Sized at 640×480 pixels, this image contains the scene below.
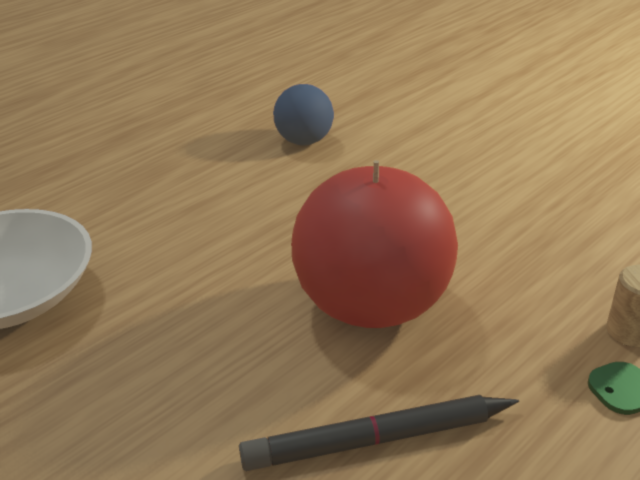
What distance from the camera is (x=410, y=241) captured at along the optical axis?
344mm

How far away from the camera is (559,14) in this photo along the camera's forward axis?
0.719m

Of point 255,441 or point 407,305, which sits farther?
point 407,305

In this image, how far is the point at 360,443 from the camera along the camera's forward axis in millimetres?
323

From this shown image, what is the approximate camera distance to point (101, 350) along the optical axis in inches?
14.88

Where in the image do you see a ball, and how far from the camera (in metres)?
(303, 114), 0.506 metres

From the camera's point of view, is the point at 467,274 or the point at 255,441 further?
the point at 467,274

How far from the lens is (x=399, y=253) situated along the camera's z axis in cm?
34.3

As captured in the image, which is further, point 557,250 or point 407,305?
point 557,250

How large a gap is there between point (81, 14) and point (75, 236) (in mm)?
390

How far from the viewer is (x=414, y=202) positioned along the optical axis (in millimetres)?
352

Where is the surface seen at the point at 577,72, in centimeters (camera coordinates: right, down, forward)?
(19.9, -12.9, 61.9)

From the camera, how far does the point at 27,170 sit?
51.3 centimetres

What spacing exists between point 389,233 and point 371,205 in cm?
1.5

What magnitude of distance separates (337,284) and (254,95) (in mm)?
282

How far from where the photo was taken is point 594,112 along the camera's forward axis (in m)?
0.565

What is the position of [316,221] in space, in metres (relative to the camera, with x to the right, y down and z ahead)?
(-0.002, -0.008, 0.355)

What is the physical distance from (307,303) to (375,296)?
2.49 inches
